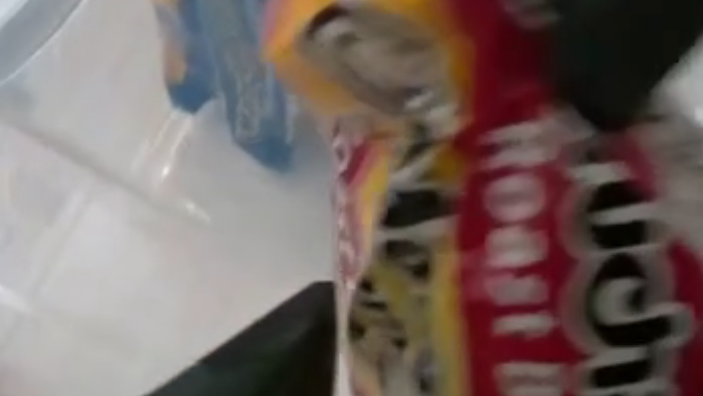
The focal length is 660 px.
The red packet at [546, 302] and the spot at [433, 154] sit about 1.8 cm from each other.
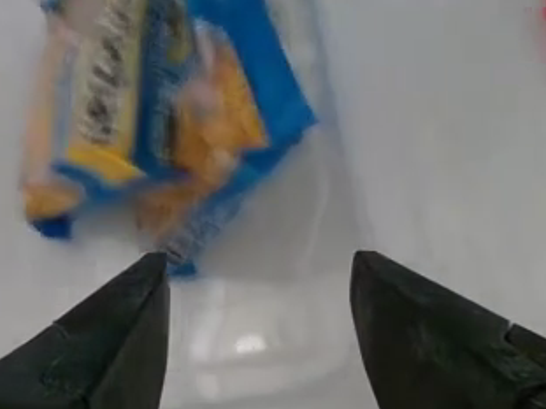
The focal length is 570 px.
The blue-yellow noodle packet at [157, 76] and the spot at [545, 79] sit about 19.3 cm from each other.
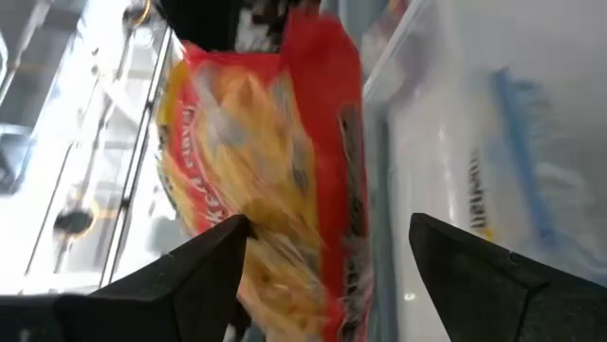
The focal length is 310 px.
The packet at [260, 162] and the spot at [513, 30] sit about 35.3 cm from each other.
